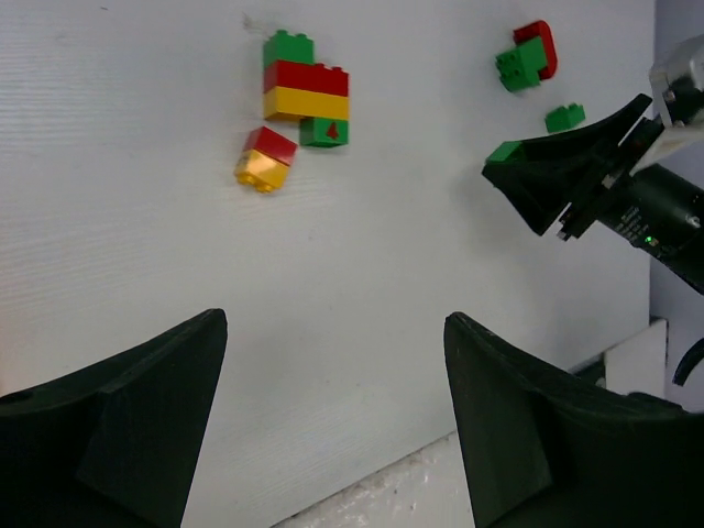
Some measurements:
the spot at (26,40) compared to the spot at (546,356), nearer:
The spot at (26,40)
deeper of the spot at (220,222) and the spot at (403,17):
The spot at (403,17)
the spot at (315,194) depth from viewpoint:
15.0 in
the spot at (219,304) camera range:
13.8 in
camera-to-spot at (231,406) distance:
14.4 in
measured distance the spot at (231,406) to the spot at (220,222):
6.2 in
